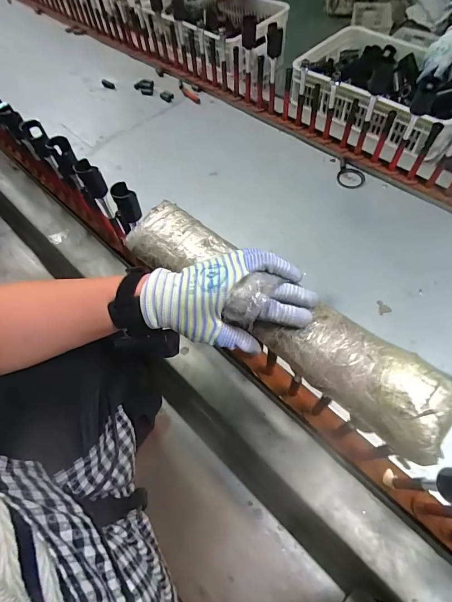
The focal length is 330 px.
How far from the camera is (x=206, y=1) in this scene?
4.381 ft

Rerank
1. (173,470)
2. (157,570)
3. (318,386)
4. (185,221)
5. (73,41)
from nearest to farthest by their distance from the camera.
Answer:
1. (318,386)
2. (185,221)
3. (157,570)
4. (173,470)
5. (73,41)

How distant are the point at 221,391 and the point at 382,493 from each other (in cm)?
32.1

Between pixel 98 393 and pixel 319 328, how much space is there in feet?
1.090

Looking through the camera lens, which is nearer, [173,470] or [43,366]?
[43,366]

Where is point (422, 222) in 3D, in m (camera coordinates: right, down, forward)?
(0.485, -0.194, 0.808)

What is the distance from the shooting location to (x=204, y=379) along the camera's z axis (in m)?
0.655

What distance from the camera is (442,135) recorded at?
0.936 m

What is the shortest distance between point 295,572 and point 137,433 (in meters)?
0.444

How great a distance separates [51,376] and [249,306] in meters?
0.335

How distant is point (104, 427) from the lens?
1.519ft

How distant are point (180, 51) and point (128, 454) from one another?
1.558 metres

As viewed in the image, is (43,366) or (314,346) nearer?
(314,346)

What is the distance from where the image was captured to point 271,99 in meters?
1.091

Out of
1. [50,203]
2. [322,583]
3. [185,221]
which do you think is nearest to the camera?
[185,221]

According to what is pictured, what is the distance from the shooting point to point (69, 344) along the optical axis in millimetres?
349

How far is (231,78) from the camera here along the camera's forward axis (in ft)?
4.236

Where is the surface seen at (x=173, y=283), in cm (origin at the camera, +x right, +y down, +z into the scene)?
(-5.2, -1.7, 32.5)

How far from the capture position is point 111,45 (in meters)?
1.499

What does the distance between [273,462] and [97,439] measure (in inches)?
12.13

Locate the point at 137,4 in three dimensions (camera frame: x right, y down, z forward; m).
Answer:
(-0.341, -1.146, 1.264)

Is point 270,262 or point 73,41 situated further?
point 73,41

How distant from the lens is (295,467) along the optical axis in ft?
1.869
